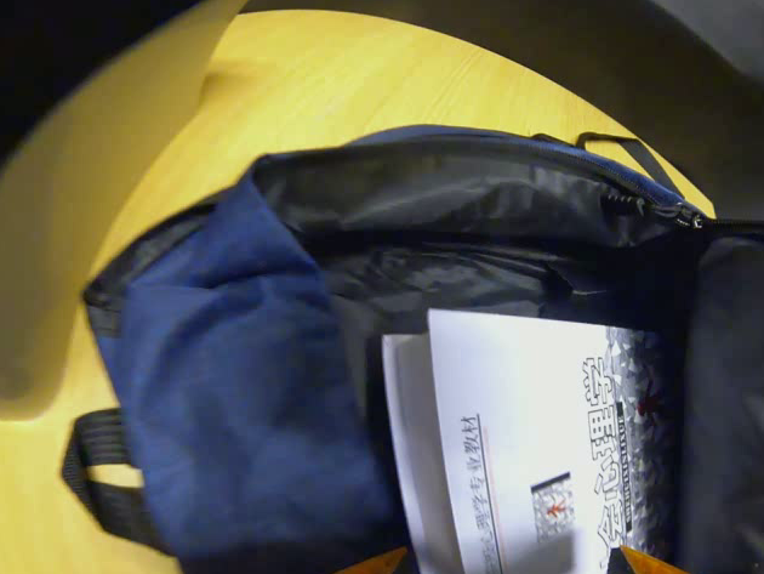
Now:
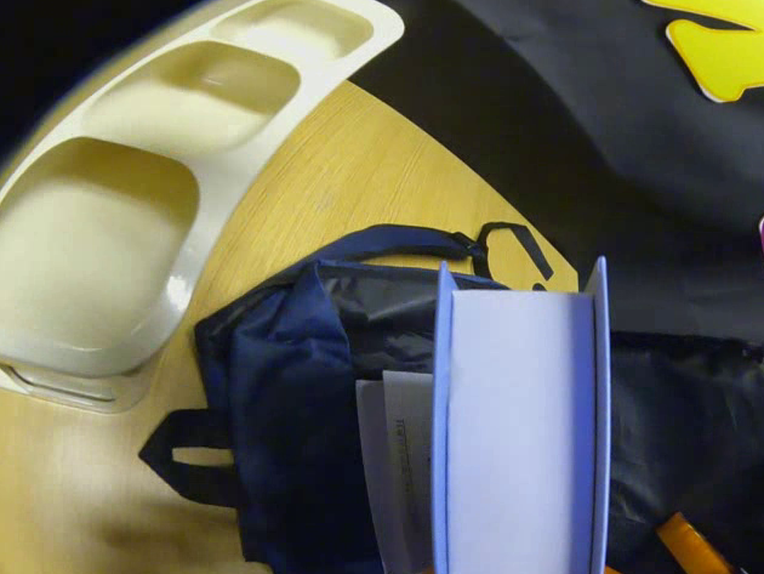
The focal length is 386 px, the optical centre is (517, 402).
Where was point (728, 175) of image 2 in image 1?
out of view
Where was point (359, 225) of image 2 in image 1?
[381, 129]
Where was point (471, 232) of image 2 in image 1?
[562, 137]
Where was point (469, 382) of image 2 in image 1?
moved
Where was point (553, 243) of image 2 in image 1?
[672, 162]
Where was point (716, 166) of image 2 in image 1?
out of view
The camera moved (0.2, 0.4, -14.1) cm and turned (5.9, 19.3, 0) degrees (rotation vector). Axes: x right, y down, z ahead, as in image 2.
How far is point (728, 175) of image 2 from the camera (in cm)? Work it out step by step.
Match in image 1: out of view, so can't triangulate
Estimated depth ≈ 38.4 cm
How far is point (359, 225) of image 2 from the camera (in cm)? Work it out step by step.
Match in image 1: (381, 129)
Lens distortion: too large to triangulate
Estimated depth ≈ 29.5 cm
